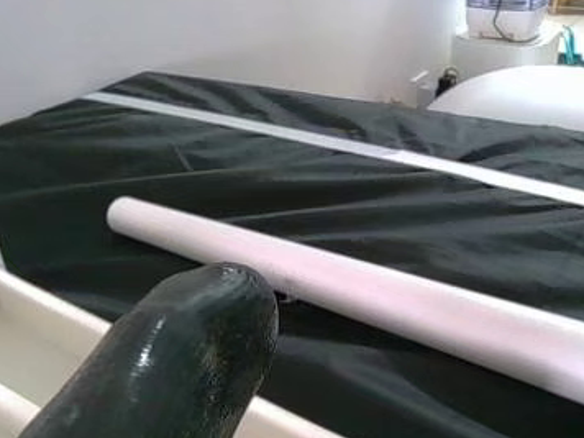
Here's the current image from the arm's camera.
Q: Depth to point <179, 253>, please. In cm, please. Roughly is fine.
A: 42 centimeters
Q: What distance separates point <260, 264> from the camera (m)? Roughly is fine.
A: 0.38 meters
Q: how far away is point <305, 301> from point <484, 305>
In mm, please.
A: 99 millimeters
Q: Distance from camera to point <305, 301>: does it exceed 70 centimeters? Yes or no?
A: no
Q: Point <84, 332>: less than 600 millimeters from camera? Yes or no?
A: yes
